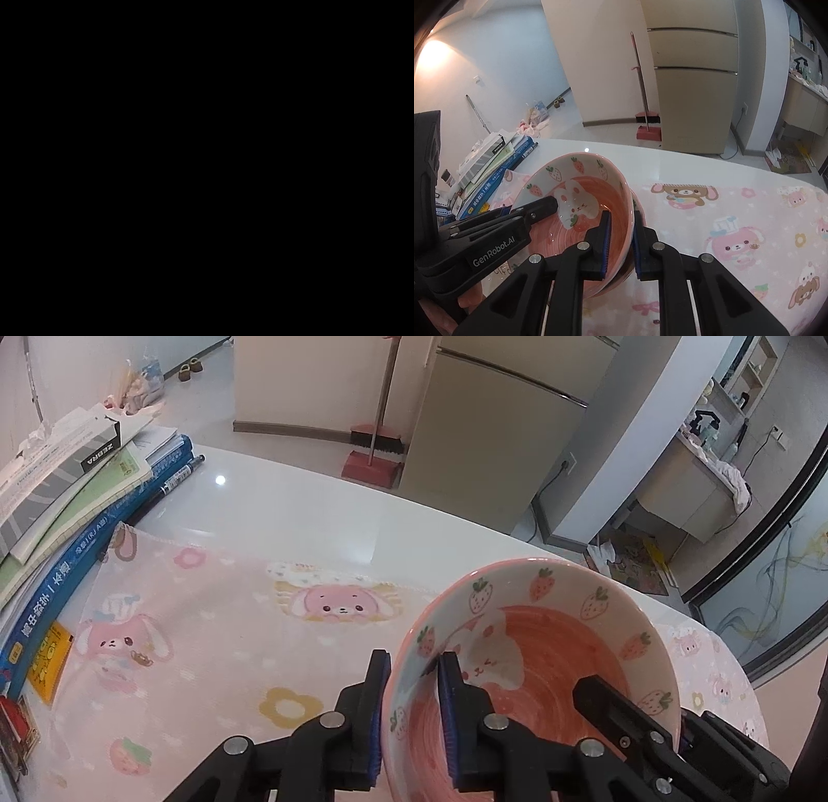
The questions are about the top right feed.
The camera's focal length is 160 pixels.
farther-by pixel (624, 95) vs the bowl at (579, 186) ... 124.3 centimeters
pixel (635, 127) depth estimate ... 159.3 centimeters
depth at pixel (721, 65) ... 59.9 centimeters
which farther pixel (534, 203) vs pixel (642, 139) ... Pixel (642, 139)
pixel (641, 296) or pixel (692, 203) nearer camera ... Pixel (641, 296)
line length pixel (635, 127) to the bowl at (579, 186) ... 154.9 centimeters
